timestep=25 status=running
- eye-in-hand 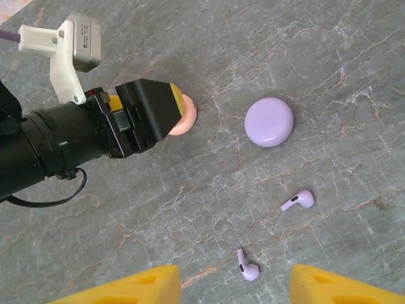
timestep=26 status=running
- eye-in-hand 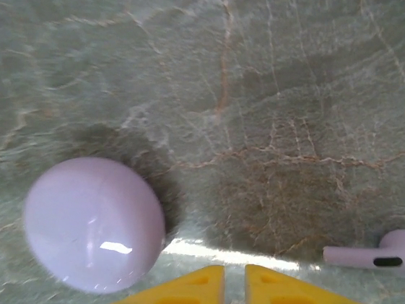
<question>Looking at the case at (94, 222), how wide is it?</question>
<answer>Around 1.9 inches.</answer>
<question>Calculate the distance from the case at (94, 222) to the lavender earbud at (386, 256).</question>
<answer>Around 3.6 inches.</answer>
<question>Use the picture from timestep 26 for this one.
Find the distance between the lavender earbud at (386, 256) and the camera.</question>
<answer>Around 3.3 inches.</answer>
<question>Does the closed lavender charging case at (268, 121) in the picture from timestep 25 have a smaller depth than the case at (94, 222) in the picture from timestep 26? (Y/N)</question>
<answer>N.</answer>
